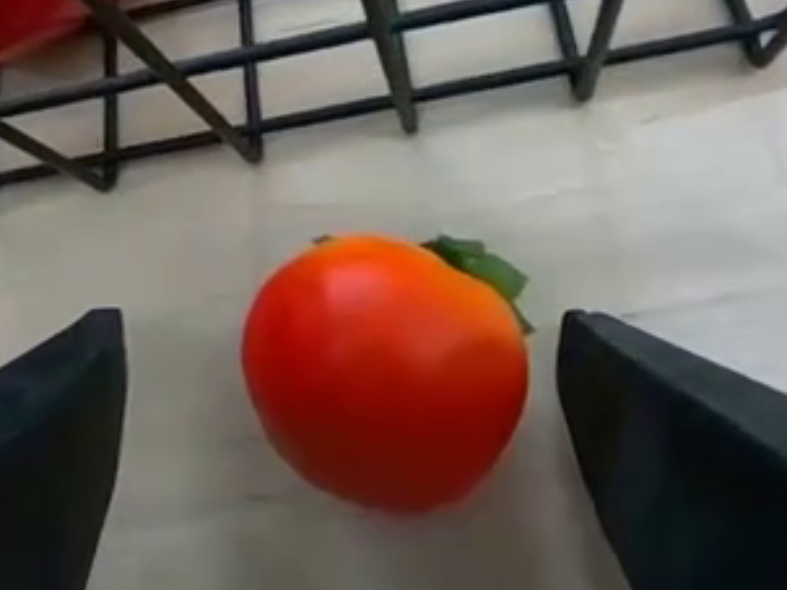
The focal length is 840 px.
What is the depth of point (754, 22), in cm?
12.1
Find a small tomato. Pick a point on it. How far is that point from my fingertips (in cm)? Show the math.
Where the fingertips would meet: pixel (348, 345), depth ≈ 11.0 cm
Small tomato: pixel (385, 367), depth ≈ 9.1 cm
Ahead = object depth - fingertip depth = 9.1 - 11.0 = -1.9 cm
Right of the fingertips ≈ 0.2 cm
Down from the fingertips ≈ -0.1 cm
Total distance = √(ahead² + right² + down²) = √((-1.9)² + 0.2² + (-0.1)²) = 1.9 cm
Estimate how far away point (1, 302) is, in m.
0.139
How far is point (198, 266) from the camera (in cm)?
13.3
